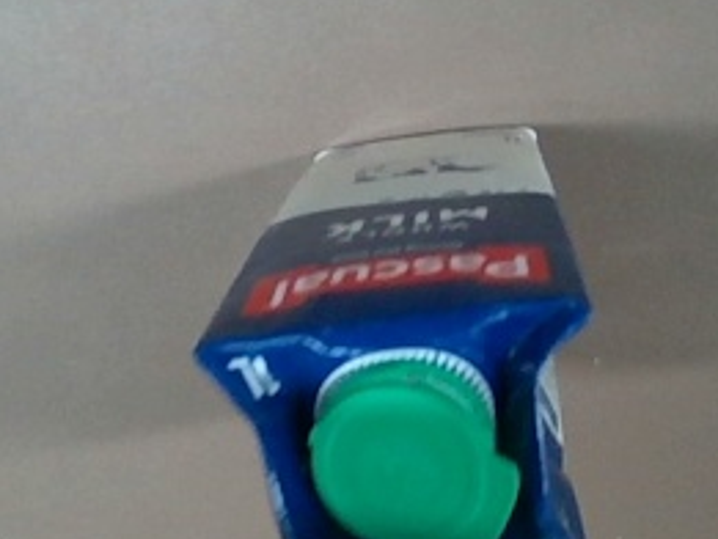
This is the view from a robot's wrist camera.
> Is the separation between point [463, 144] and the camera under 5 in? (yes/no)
no
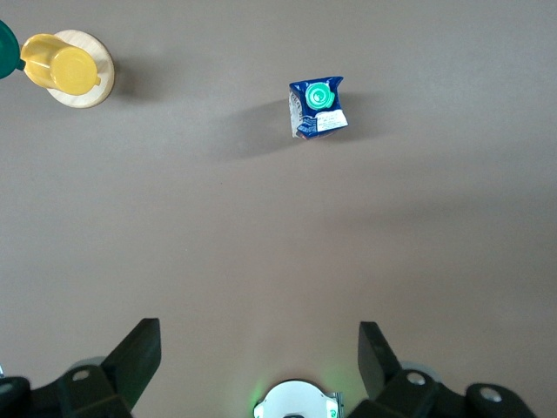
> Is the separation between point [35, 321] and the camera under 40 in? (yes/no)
yes
